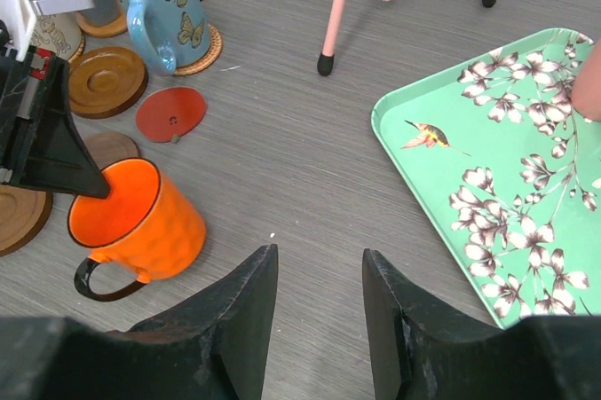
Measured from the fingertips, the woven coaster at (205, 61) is 431 mm away.
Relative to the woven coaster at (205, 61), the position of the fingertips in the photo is lower.
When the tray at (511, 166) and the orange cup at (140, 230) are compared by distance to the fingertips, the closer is the orange cup.
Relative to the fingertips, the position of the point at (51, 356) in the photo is lower.
